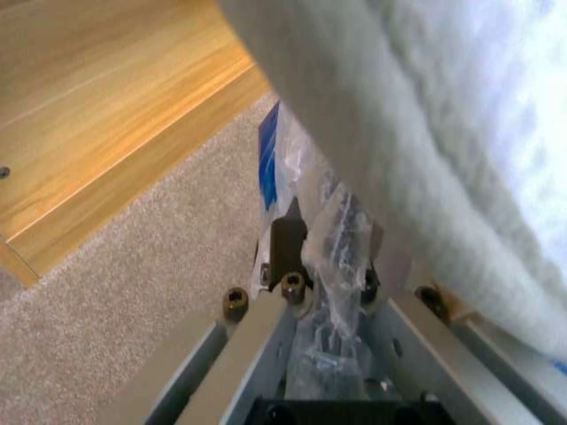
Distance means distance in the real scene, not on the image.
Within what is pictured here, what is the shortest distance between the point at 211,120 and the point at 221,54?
0.099m

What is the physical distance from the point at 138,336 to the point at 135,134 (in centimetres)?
22.2

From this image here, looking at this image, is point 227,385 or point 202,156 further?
point 202,156

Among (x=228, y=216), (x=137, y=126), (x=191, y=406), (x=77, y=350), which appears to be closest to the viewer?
(x=191, y=406)

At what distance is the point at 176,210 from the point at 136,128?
0.392 feet

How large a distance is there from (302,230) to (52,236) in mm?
410

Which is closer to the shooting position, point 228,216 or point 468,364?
point 468,364

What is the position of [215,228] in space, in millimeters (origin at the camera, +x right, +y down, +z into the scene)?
(-118, 18, 509)

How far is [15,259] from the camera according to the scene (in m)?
0.353

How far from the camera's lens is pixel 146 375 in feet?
0.224

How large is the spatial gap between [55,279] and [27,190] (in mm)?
106

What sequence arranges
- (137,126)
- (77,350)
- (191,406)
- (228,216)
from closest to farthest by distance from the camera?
(191,406), (77,350), (137,126), (228,216)

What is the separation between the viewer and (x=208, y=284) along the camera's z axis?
18.29 inches

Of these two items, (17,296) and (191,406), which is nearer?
(191,406)

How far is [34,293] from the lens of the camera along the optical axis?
39.4 centimetres

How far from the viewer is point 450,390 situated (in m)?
0.068

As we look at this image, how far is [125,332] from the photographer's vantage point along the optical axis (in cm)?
40.5

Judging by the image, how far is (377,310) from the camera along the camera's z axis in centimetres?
9.6

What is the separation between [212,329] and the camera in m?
0.081

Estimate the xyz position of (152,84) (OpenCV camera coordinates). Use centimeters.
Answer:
(-21.8, -16.3, 47.8)

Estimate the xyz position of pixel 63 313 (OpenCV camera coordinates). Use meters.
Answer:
(-0.303, 0.103, 0.394)

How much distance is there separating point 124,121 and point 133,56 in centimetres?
11.4

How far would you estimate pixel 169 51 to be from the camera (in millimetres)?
519
